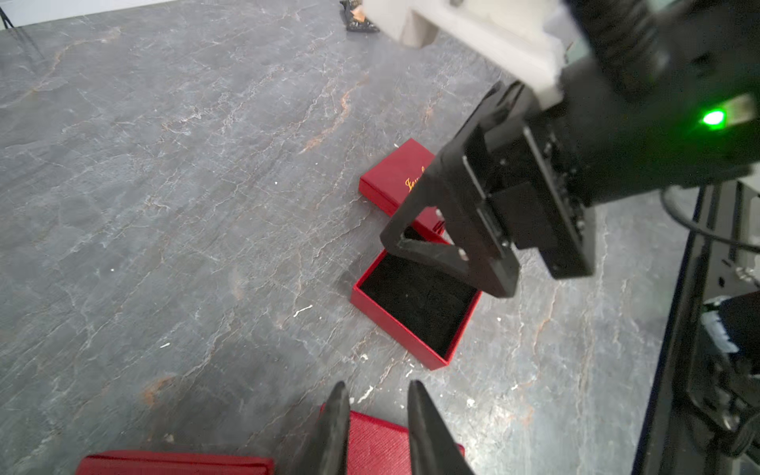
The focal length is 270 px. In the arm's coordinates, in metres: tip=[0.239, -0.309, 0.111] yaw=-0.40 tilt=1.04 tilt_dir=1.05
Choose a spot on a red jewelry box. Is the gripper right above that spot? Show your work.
Red jewelry box: pixel (413, 299)
Where the gripper would land: (347, 402)
Error right in the picture ≈ 0.051 m
Error up in the picture ≈ 0.069 m
Picture right, in the arm's axes = (cos(yaw), sin(yaw)) = (cos(-0.40), sin(-0.40)) = (0.921, -0.389)
Picture up, in the arm's axes = (-sin(yaw), cos(yaw)) = (0.389, 0.921)
Move = error right × picture right + error up × picture up = 0.051 × (0.921, -0.389) + 0.069 × (0.389, 0.921) = (0.074, 0.044) m
Goal = tip + move = (0.239, -0.309) + (0.074, 0.044) = (0.313, -0.265) m
Distance to move = √(0.074² + 0.044²) = 0.086 m
Lined up (within 0.02 m)? 0.086 ≥ 0.02, so no
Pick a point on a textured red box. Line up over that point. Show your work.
Textured red box: pixel (114, 459)
Where the gripper would land: (347, 402)
Error right in the picture ≈ -0.113 m
Error up in the picture ≈ -0.024 m
Picture right, in the arm's axes = (cos(yaw), sin(yaw)) = (cos(-0.40), sin(-0.40)) = (0.921, -0.389)
Picture up, in the arm's axes = (-sin(yaw), cos(yaw)) = (0.389, 0.921)
Move = error right × picture right + error up × picture up = -0.113 × (0.921, -0.389) + (-0.024) × (0.389, 0.921) = (-0.113, 0.022) m
Goal = tip + move = (0.239, -0.309) + (-0.113, 0.022) = (0.126, -0.287) m
Distance to move = √((-0.113)² + 0.022²) = 0.115 m
Lined up to begin with (within 0.02 m)? 0.115 ≥ 0.02, so no
